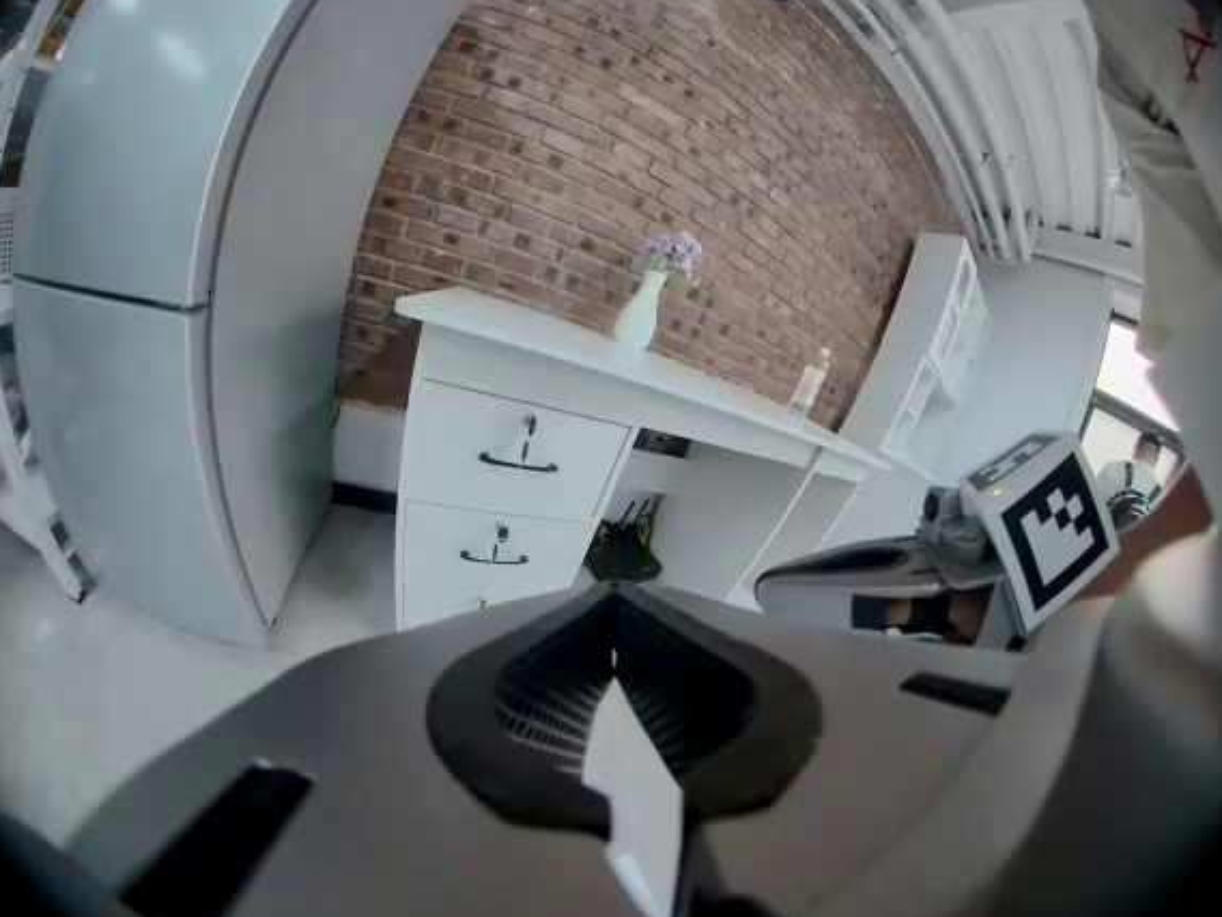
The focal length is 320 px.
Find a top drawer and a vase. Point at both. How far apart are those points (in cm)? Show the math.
Top drawer: pixel (474, 448), depth ≈ 42.7 cm
Vase: pixel (637, 323), depth ≈ 82.1 cm
Gap across the image ≈ 38.8 cm
Depth gap = 82.1 - 42.7 = 39.4 cm
Total distance = √(gap across the image² + depth gap²) = √(38.8² + 39.4²) = 55.3 cm
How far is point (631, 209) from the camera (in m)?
0.85
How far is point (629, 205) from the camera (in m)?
0.84
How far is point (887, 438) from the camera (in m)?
1.31
